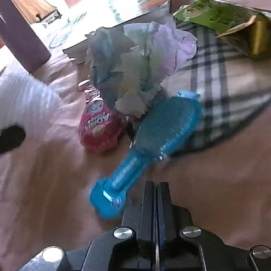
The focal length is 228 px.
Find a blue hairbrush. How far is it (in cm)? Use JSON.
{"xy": [155, 134], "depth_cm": 14.8}
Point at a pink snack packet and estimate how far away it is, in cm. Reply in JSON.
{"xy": [100, 130], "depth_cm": 18.2}
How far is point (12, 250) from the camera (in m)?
0.16
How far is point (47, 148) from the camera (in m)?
0.22
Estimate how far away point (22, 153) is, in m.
0.24
